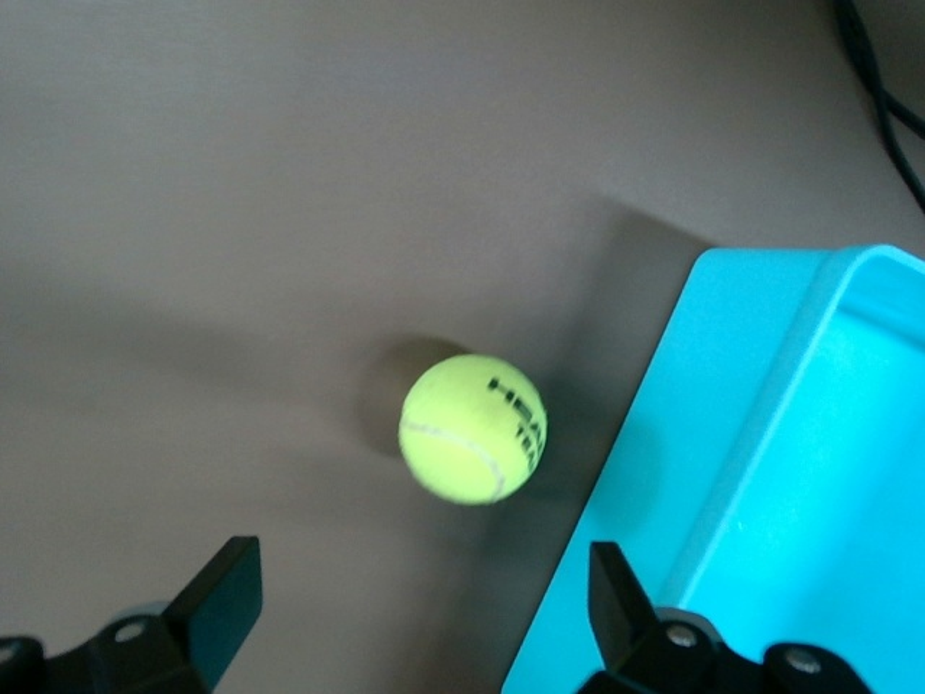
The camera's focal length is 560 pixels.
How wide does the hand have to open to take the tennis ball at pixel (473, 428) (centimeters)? approximately 6.6 centimeters
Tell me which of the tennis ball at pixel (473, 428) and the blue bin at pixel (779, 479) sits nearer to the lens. the tennis ball
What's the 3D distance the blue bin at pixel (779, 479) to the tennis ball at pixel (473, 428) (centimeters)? approximately 24.8 centimeters
